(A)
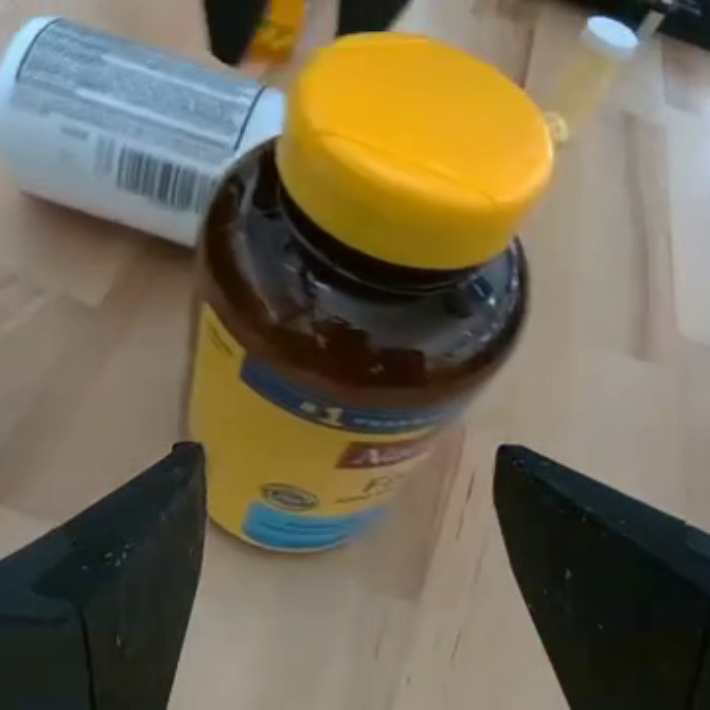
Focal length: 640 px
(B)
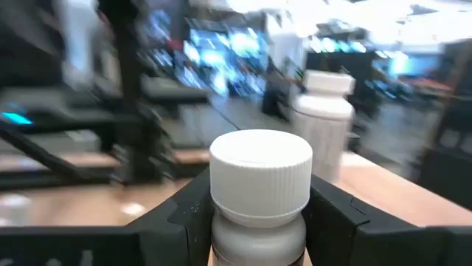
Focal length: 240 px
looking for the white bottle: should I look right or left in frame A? left
